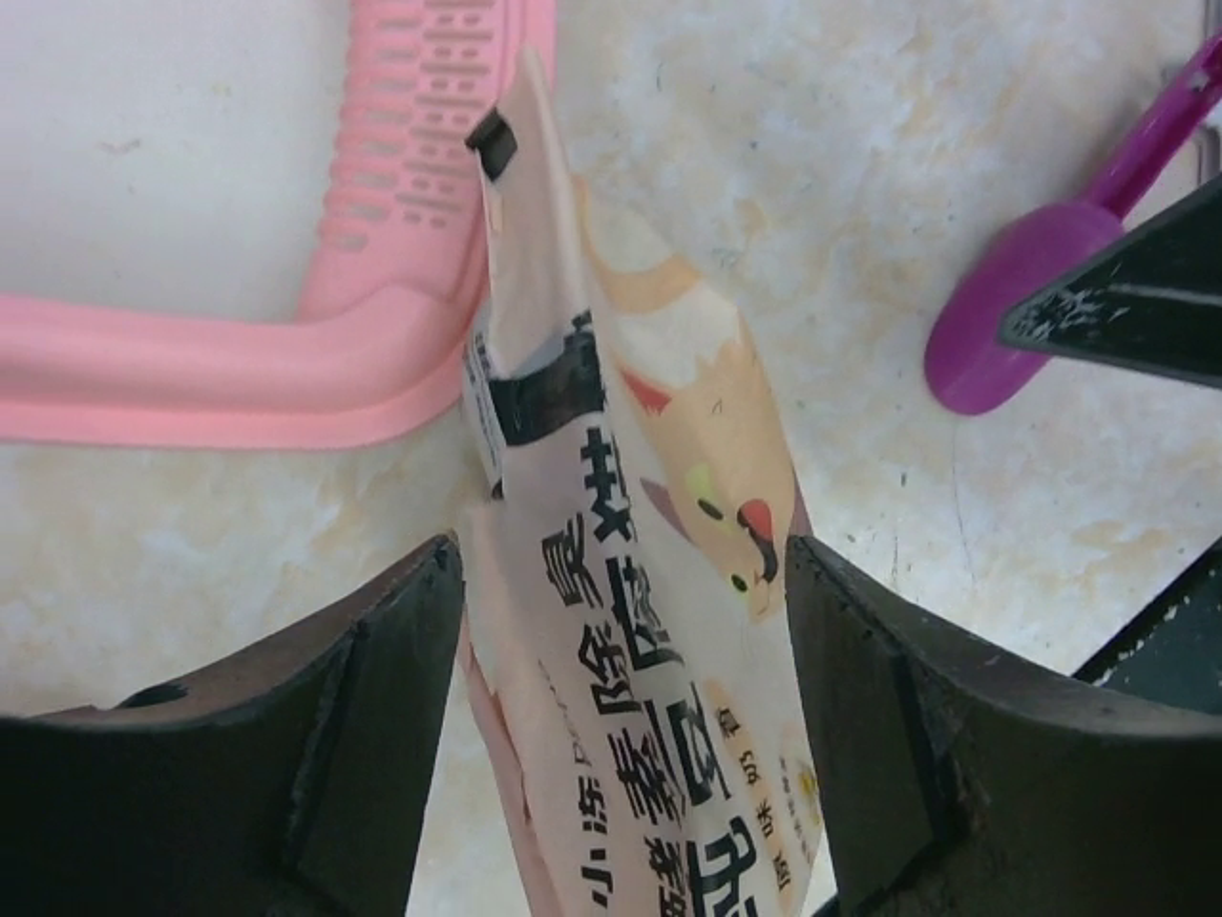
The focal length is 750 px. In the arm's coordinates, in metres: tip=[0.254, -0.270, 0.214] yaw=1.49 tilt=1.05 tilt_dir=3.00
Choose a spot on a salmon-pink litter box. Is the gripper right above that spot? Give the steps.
Salmon-pink litter box: at (363, 367)
Spot straight below the gripper: (615, 560)
Gap right in the picture ≈ -0.079 m
Gap up in the picture ≈ 0.066 m
Picture right, in the arm's axes = (cos(yaw), sin(yaw)) = (cos(1.49), sin(1.49)) = (0.081, 0.997)
Picture up, in the arm's axes = (-sin(yaw), cos(yaw)) = (-0.997, 0.081)
Move = gap right × picture right + gap up × picture up = -0.079 × (0.081, 0.997) + 0.066 × (-0.997, 0.081) = (-0.072, -0.073) m
New position = tip + move = (0.254, -0.270) + (-0.072, -0.073) = (0.182, -0.343) m
Distance to move = √((-0.072)² + (-0.073)²) = 0.103 m
Lined up (within 0.02 m)? 0.103 ≥ 0.02, so no
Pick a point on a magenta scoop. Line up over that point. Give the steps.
Magenta scoop: at (974, 373)
Spot straight below the gripper: (615, 560)
Gap right in the picture ≈ 0.185 m
Gap up in the picture ≈ 0.094 m
Picture right, in the arm's axes = (cos(yaw), sin(yaw)) = (cos(1.49), sin(1.49)) = (0.081, 0.997)
Picture up, in the arm's axes = (-sin(yaw), cos(yaw)) = (-0.997, 0.081)
Move = gap right × picture right + gap up × picture up = 0.185 × (0.081, 0.997) + 0.094 × (-0.997, 0.081) = (-0.079, 0.192) m
New position = tip + move = (0.254, -0.270) + (-0.079, 0.192) = (0.175, -0.078) m
Distance to move = √((-0.079)² + 0.192²) = 0.208 m
Lined up already (within 0.02 m)? 0.208 ≥ 0.02, so no
